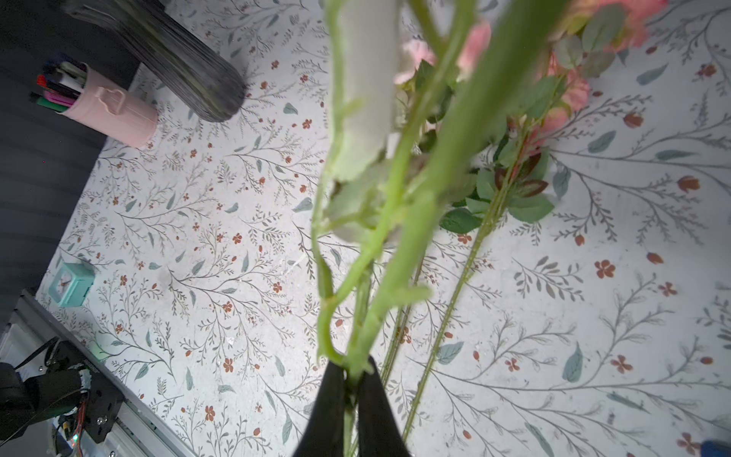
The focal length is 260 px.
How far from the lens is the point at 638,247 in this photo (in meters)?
0.24

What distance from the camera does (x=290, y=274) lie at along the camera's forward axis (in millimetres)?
358

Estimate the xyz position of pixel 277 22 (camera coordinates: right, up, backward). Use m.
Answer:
(-0.142, 0.348, -0.475)

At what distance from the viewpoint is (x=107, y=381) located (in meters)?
0.42

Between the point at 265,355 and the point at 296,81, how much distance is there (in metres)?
0.40

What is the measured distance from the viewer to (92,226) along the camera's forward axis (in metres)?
0.53

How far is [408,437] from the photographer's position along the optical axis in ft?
0.89

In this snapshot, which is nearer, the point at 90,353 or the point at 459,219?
the point at 459,219

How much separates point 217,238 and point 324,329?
383mm

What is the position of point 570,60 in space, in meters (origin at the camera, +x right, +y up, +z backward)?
(0.200, 0.140, -0.236)

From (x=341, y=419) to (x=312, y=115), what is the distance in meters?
0.40

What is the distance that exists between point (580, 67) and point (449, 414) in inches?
13.61

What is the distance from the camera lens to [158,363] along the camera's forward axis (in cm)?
39.9

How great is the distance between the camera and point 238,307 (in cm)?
37.4

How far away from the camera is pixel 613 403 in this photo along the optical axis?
0.745 ft

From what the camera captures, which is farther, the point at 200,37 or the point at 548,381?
the point at 200,37

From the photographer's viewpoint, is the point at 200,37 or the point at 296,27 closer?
the point at 296,27

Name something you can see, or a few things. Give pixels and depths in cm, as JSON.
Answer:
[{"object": "dark ribbed vase", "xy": [198, 79], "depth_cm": 39.5}]
